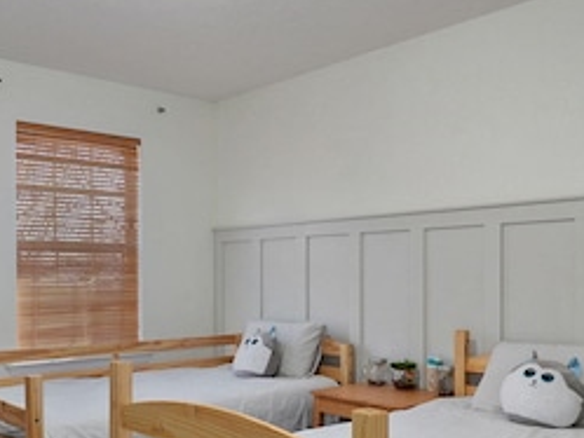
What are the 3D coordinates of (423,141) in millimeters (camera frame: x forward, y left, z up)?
(3699, -694, 405)

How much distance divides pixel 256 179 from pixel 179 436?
299cm

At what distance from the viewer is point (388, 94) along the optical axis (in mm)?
3881

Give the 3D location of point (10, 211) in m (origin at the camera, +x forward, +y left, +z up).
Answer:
(3.85, 1.70, 0.04)

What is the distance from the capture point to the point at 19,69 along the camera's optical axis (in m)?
3.97

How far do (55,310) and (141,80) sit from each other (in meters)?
1.61

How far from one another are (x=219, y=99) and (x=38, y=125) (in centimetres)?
140

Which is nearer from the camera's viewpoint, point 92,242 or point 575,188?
point 575,188

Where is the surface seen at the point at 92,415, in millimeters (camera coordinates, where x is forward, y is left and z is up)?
(2739, 874, -860)

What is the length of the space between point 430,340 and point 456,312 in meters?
0.22

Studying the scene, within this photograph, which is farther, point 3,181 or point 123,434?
point 3,181

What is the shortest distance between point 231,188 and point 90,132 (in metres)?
1.10

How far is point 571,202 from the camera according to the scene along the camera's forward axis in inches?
122

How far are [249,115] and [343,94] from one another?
34.1 inches

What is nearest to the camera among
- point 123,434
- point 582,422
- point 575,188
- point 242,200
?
point 123,434

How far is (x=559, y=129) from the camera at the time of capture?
319 cm

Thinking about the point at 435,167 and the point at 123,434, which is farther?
the point at 435,167

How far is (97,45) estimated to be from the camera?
3.70m

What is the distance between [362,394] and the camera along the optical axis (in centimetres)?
337

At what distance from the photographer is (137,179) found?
14.8 feet

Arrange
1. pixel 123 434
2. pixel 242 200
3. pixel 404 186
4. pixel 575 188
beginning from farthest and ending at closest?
pixel 242 200
pixel 404 186
pixel 575 188
pixel 123 434

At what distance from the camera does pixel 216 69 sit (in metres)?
4.20

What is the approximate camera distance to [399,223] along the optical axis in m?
3.73
